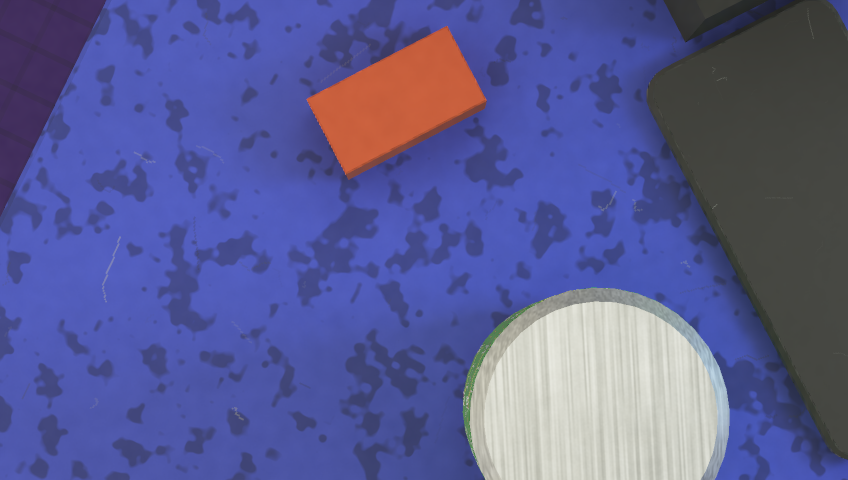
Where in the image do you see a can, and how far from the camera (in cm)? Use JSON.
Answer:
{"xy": [596, 393], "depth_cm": 56.9}

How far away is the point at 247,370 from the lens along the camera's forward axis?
0.679 m

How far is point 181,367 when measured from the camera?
0.680 m

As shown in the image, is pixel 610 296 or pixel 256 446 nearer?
pixel 610 296

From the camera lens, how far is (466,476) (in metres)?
0.678

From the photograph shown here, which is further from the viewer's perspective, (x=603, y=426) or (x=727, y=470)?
(x=727, y=470)

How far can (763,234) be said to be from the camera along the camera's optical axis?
67.4cm

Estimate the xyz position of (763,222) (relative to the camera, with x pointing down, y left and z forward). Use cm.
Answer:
(-0.6, -11.3, 67.4)

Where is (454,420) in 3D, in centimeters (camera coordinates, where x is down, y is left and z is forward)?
(6.1, -1.0, 67.9)

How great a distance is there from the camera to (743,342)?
2.231ft

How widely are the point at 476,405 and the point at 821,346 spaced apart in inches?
6.10

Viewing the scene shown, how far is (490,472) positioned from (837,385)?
15.7cm

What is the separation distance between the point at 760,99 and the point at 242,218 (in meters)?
0.179

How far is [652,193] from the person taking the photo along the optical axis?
2.239ft

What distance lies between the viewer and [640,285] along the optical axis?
2.234 ft

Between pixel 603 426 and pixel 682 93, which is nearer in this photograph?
pixel 603 426

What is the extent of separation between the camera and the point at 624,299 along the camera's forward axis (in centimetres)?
57.2

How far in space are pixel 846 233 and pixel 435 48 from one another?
151mm
